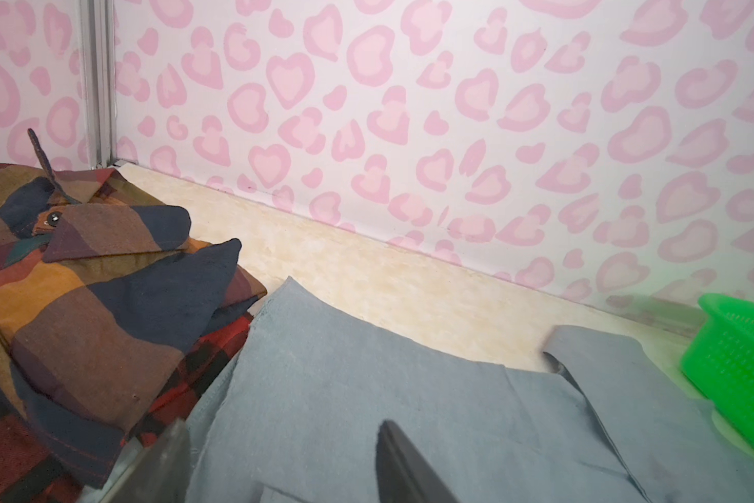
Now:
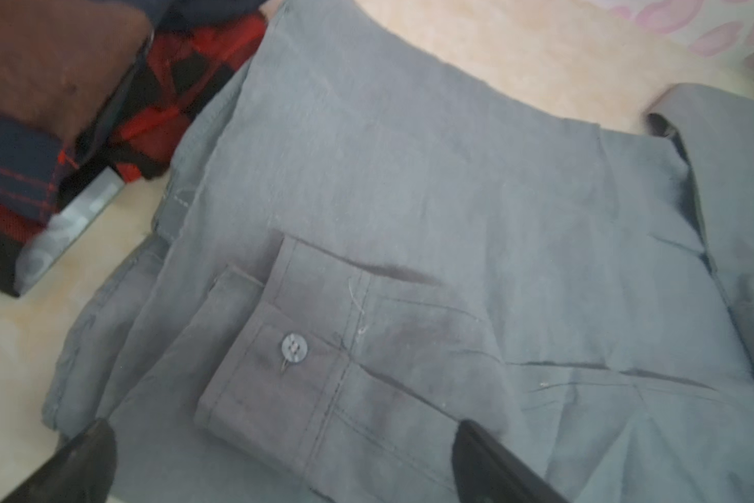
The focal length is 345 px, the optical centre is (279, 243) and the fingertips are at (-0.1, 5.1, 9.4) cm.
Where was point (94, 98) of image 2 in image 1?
[147, 402]
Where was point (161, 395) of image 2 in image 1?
out of view
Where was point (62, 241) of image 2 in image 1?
out of view
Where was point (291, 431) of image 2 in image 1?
out of view
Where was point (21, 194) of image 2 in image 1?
[92, 471]
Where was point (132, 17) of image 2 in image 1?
[174, 353]
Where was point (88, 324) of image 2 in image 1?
out of view
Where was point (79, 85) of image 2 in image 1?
[140, 397]
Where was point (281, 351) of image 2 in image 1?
out of view
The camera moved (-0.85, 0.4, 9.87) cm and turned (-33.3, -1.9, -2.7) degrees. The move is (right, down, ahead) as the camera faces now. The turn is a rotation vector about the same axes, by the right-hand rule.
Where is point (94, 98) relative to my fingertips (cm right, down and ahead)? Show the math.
Same point in image 1: (147, 402)
Lens distortion: small, but non-square pixels can throw off triangulation
Depth ≈ 11.4 cm
Right of the camera ≈ -6.1 cm
Down from the camera ≈ -4.5 cm
From the fingertips = (right, down, depth) − fingertips = (-6.1, -4.5, 11.4) − (-0.1, 5.1, 9.4) = (-6.0, -9.6, 2.0) cm
Between the fingers? no
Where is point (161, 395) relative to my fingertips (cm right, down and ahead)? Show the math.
Same point in image 1: out of view, so can't triangulate
Depth ≈ 15.2 cm
Right of the camera ≈ -5.2 cm
Down from the camera ≈ 6.3 cm
From the fingertips = (right, down, depth) − fingertips = (-5.2, 6.3, 15.2) − (-0.1, 5.1, 9.4) = (-5.1, 1.2, 5.8) cm
Between the fingers? no
